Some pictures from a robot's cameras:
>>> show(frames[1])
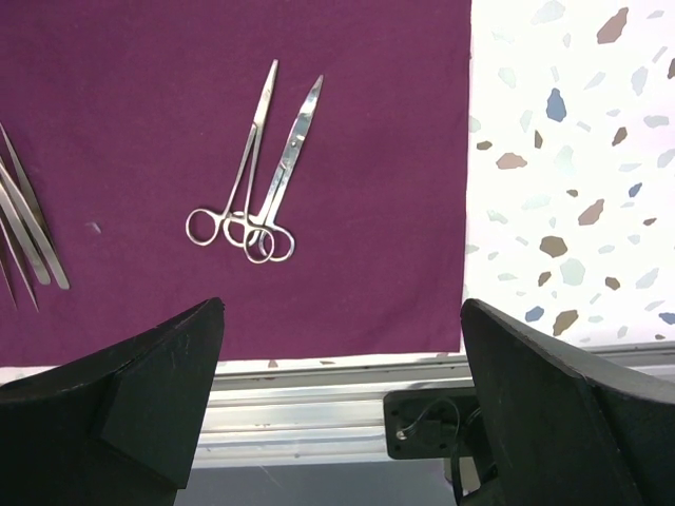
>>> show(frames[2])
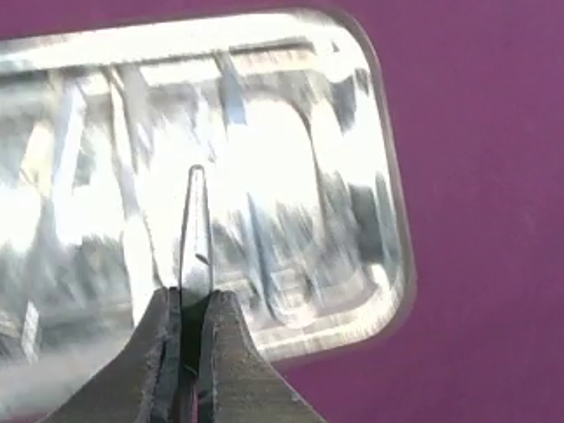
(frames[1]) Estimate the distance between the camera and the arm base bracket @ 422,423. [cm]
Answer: 36
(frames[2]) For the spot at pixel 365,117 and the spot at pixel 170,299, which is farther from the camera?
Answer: spot at pixel 365,117
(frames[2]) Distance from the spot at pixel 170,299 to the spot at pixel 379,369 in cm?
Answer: 23
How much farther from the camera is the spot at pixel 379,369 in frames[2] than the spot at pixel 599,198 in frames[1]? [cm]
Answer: 5
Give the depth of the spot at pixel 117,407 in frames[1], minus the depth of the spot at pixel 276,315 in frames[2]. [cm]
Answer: -25
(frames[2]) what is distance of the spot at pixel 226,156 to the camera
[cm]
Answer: 33
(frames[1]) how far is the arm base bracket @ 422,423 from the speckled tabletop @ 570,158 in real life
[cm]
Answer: 24
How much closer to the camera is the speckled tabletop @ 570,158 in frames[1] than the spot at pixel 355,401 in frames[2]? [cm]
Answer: 6
